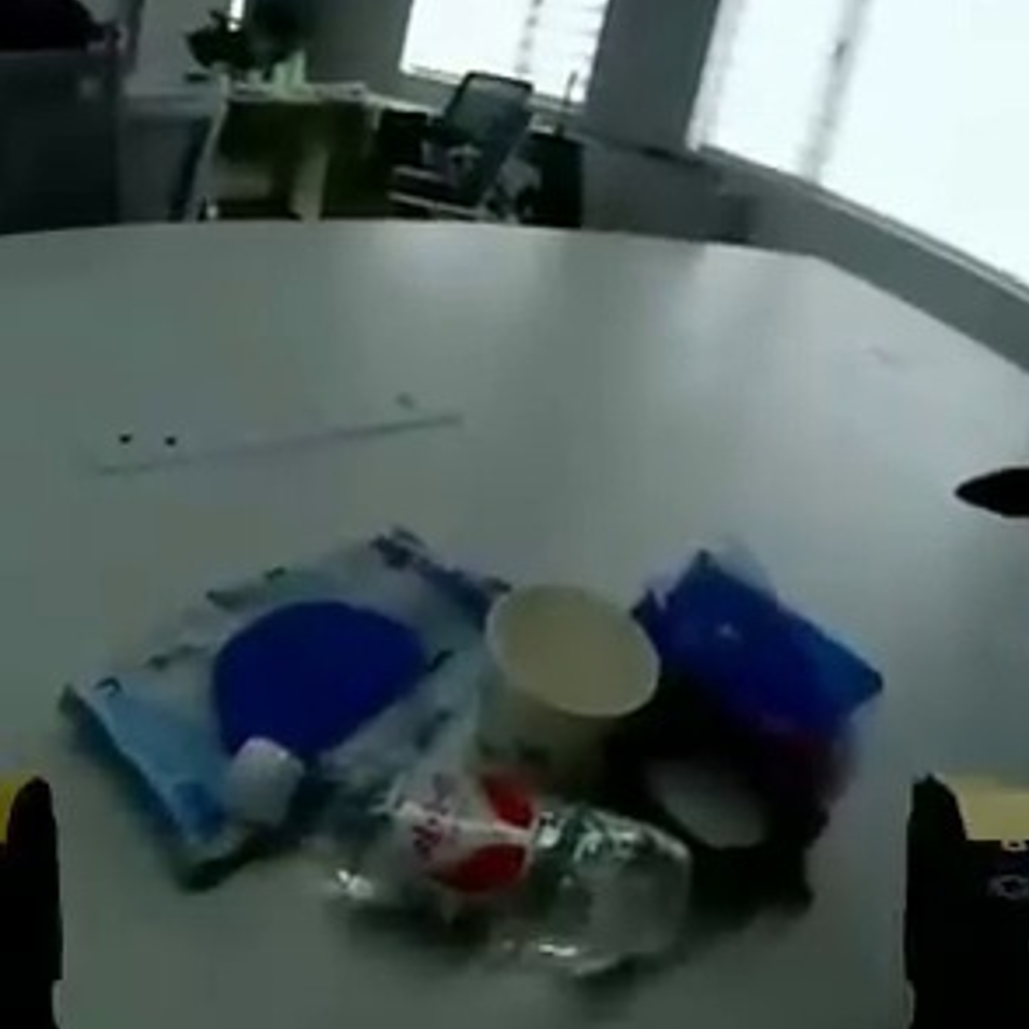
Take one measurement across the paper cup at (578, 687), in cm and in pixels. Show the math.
Physical span ≈ 6.4 cm
Edge pixels: (489, 679), (653, 694)
Span in the image = √((653 - 489)² + (694 - 679)²) = 165 px
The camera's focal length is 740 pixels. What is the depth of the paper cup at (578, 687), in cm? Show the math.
Depth = focal length × physical span / span in the image = 740 × 6.4 / 165 = 28.7 cm
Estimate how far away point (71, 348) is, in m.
0.558
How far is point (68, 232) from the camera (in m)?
0.803
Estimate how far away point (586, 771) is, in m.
0.277
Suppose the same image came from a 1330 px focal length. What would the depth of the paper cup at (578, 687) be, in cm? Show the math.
Depth = focal length × physical span / span in the image = 1330 × 6.4 / 165 = 51.6 cm
